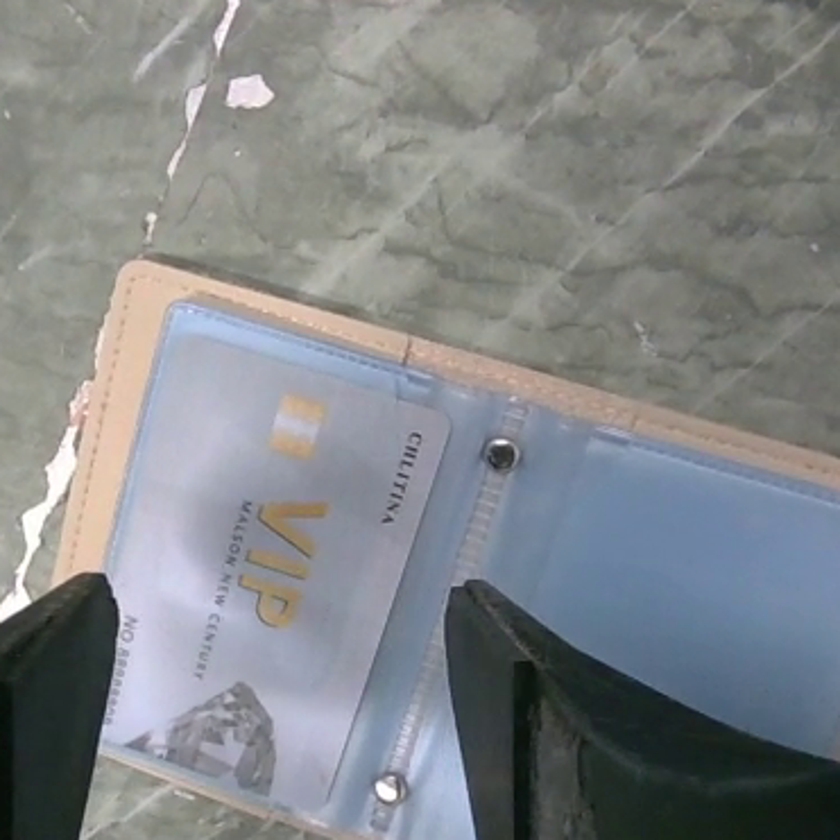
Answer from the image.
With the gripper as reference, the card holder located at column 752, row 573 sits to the right.
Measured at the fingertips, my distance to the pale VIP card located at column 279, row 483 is 3 cm.
